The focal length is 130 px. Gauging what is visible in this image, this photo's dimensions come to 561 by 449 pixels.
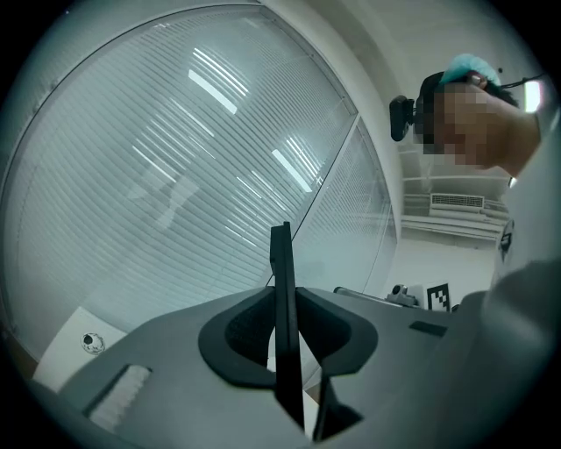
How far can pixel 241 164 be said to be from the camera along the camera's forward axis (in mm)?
349

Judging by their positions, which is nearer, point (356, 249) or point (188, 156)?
point (188, 156)

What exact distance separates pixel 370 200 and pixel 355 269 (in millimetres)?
488

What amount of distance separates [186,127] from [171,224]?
24.3 centimetres

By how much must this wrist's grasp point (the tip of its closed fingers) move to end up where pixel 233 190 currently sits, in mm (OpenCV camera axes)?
(-140, -147, 241)

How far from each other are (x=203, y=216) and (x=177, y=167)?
137mm

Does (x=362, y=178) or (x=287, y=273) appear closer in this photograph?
(x=287, y=273)

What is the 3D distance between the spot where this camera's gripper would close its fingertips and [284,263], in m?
0.020

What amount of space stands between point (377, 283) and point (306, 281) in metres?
1.150

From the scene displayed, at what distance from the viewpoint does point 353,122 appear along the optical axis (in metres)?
0.642

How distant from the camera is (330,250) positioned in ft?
1.986

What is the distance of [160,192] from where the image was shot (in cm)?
24.2

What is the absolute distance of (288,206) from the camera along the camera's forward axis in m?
0.464

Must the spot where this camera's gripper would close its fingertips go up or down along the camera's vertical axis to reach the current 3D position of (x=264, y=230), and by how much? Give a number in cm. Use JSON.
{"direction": "up", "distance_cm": 3.4}

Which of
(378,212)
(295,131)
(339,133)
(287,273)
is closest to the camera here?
(287,273)

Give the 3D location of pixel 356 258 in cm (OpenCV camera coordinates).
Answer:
(48.3, 21.9, 76.9)

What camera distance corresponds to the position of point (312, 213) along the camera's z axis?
515 mm

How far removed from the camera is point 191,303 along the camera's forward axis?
1.066 ft

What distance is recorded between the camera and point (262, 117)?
0.354 metres

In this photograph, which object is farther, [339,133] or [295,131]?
[339,133]

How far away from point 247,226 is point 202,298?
0.882ft

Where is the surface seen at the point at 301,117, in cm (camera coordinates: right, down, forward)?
(8.4, -42.7, 44.4)

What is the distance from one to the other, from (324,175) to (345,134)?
0.339 metres

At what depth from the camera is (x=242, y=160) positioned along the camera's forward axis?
348 millimetres

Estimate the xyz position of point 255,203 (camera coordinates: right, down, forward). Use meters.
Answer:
(-0.077, -0.065, 0.394)

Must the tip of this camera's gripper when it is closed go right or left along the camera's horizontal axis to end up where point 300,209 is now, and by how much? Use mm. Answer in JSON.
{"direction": "right", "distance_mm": 64}

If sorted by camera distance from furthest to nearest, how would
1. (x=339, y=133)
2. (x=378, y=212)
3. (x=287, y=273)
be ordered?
(x=378, y=212) > (x=339, y=133) > (x=287, y=273)
